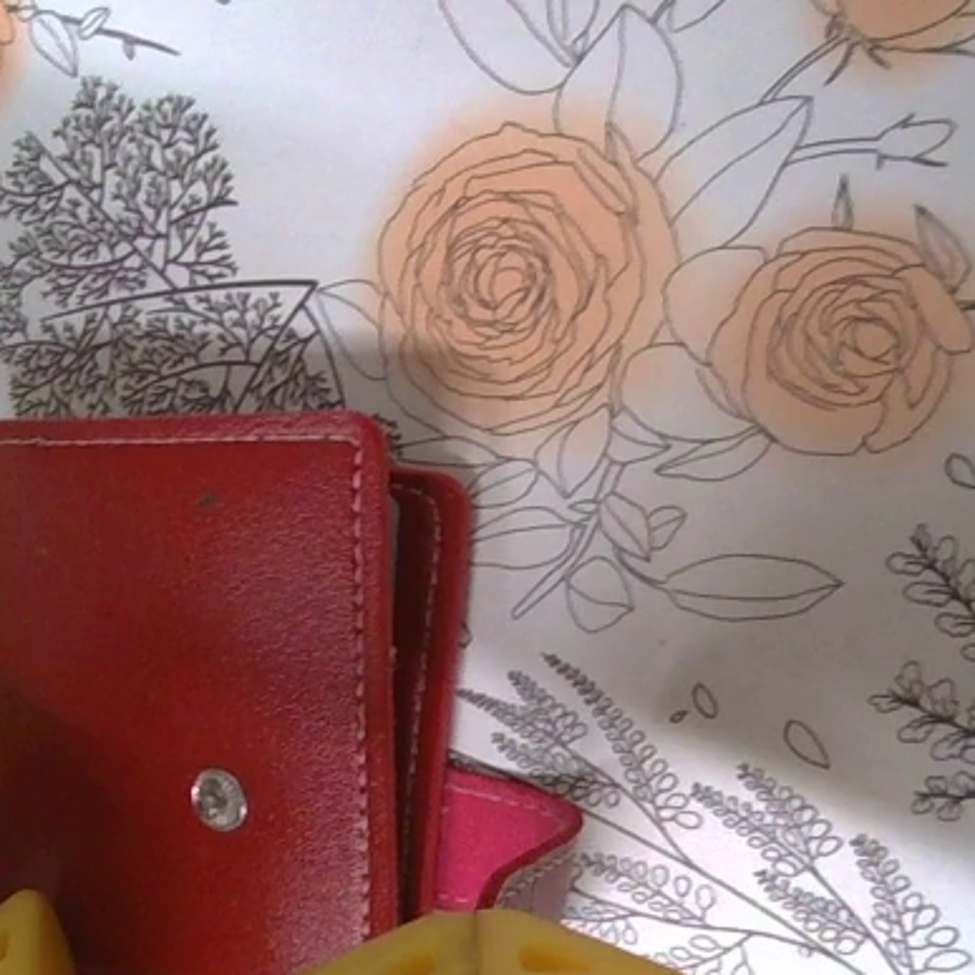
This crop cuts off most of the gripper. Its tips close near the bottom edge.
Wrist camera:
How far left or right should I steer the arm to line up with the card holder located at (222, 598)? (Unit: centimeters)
3.2 to the left
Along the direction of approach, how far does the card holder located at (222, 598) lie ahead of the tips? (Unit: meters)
0.046
